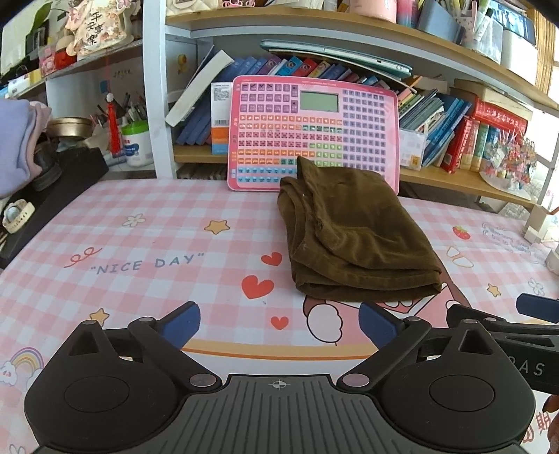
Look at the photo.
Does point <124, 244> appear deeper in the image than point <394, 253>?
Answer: Yes.
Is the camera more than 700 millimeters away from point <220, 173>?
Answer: No.
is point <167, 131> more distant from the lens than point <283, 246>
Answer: Yes.
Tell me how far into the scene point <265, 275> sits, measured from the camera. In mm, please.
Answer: 285 millimeters.
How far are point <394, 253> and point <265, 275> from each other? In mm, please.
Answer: 143 millimeters.
